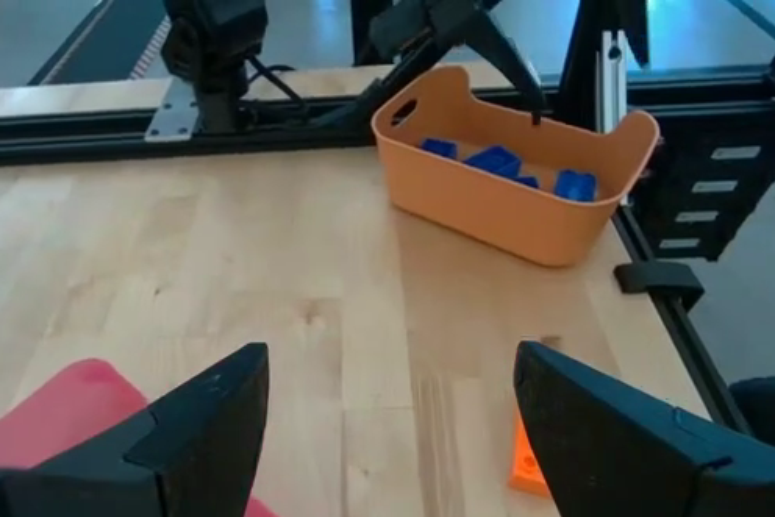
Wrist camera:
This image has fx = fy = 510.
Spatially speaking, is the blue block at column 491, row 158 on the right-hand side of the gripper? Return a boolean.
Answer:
True
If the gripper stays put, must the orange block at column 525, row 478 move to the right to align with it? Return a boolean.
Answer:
False
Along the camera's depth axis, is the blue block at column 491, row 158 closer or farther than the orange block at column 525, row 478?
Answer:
Farther.
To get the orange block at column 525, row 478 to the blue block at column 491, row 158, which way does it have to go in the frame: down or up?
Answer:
Up.
